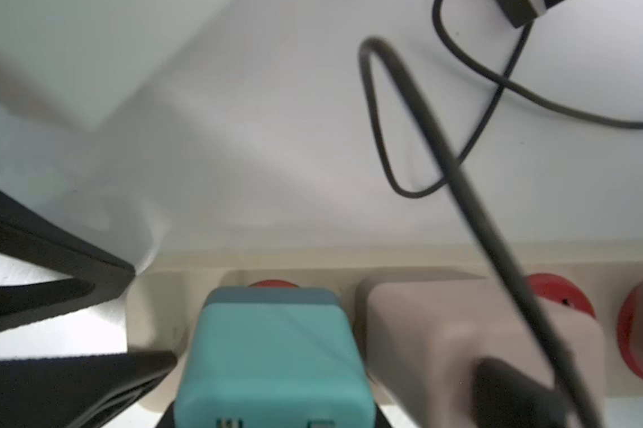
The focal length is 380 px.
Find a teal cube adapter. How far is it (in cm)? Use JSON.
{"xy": [274, 375], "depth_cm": 7.5}
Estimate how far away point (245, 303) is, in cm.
10.3
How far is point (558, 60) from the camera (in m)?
0.148
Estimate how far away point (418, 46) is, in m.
0.145
